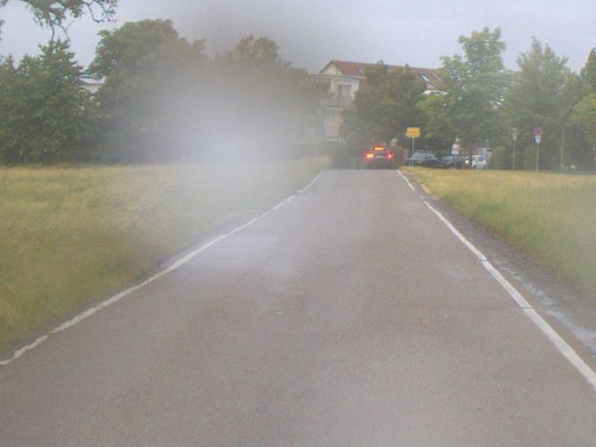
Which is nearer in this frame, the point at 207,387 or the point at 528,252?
the point at 207,387

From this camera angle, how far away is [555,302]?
566 inches

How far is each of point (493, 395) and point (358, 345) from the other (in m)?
2.26

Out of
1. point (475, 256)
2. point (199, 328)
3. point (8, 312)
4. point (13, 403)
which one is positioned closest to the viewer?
point (13, 403)

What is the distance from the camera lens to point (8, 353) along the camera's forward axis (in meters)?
10.8

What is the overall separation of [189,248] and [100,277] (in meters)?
4.40

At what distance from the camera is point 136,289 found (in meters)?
15.7

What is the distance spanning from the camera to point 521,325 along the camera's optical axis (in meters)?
12.2

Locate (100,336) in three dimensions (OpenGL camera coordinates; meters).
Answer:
(-1.60, -0.87, -11.32)

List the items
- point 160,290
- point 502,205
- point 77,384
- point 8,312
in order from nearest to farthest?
point 77,384 < point 8,312 < point 160,290 < point 502,205

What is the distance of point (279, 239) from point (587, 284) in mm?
8747

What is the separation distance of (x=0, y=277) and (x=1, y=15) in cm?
1164

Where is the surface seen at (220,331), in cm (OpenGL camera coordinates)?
(-64, -86, -1147)

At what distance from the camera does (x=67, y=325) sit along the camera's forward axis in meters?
12.2

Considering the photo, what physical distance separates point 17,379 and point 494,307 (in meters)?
5.85

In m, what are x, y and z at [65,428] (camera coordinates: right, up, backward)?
(-1.28, -1.08, -7.71)

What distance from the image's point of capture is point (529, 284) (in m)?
16.1

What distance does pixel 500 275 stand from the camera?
17.0 m

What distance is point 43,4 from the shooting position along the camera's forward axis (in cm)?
1919

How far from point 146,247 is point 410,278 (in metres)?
3.98

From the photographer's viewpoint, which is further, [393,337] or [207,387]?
[393,337]

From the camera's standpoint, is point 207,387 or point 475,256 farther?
point 475,256

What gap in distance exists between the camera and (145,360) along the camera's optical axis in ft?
32.9
